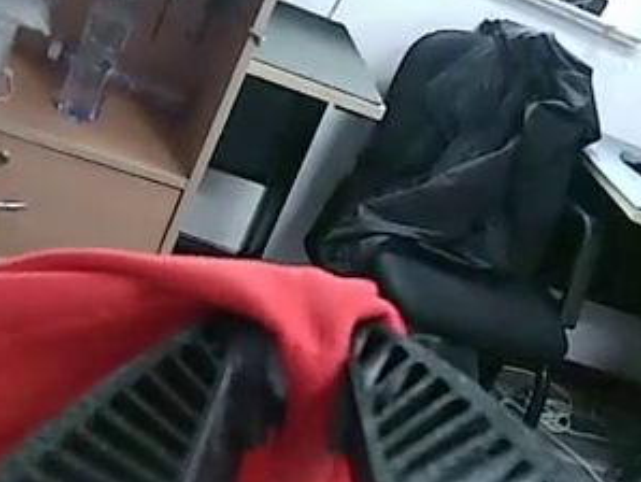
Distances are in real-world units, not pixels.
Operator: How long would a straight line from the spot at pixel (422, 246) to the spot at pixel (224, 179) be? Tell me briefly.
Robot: I get 0.50 m.
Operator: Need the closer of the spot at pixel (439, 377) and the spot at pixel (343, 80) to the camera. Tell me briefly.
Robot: Pretty sure it's the spot at pixel (439, 377).
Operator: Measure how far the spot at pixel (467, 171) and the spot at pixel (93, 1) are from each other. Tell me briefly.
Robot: My estimate is 0.85 m.
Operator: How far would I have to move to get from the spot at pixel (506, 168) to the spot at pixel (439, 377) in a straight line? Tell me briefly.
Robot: About 2.00 m, straight-line.
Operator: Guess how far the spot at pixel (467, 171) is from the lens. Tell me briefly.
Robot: It's about 2.06 m away.
